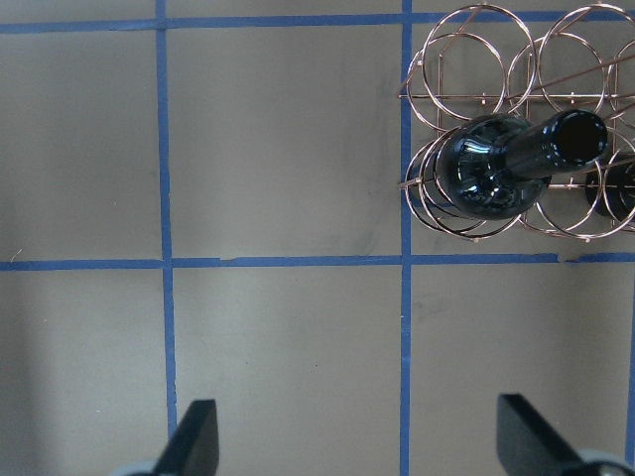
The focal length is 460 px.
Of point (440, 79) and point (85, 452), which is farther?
point (85, 452)

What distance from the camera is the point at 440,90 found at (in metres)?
0.45

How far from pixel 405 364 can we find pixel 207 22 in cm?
39.8

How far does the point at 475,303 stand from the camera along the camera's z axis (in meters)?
0.47

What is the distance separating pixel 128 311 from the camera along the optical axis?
0.47 m

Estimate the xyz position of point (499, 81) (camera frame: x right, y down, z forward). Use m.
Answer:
(0.174, -0.151, 0.452)

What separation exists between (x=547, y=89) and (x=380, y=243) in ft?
0.73

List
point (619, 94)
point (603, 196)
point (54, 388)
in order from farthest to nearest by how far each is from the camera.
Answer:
point (54, 388) → point (619, 94) → point (603, 196)

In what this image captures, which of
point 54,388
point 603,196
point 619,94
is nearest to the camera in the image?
point 603,196

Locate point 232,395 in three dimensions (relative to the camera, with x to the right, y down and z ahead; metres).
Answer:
(-0.095, 0.168, 0.481)

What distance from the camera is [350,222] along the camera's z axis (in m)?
0.47

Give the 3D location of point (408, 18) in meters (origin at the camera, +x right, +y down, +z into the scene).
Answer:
(0.083, -0.212, 0.448)

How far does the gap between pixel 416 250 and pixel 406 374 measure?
5.12 inches

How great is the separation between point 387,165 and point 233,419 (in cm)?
31.0

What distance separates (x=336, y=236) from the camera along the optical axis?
46.6 centimetres

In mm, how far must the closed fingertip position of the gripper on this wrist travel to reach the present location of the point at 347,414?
346

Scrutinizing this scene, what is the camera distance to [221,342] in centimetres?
47.6

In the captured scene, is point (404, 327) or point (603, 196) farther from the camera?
point (404, 327)

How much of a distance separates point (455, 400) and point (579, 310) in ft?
0.51

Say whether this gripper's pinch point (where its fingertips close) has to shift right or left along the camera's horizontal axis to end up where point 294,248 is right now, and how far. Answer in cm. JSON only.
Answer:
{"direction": "left", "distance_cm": 4.1}

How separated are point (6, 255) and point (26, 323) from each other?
74 mm

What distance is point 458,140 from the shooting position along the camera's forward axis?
0.30m

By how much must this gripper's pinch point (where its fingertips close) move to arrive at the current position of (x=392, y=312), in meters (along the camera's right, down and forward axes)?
(0.060, 0.020, 0.312)

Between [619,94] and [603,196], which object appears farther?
[619,94]

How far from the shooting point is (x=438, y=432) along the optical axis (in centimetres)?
48.1

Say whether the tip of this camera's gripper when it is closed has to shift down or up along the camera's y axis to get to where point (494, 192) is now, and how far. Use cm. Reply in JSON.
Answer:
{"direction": "up", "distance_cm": 8.6}

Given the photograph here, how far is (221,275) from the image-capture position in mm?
470
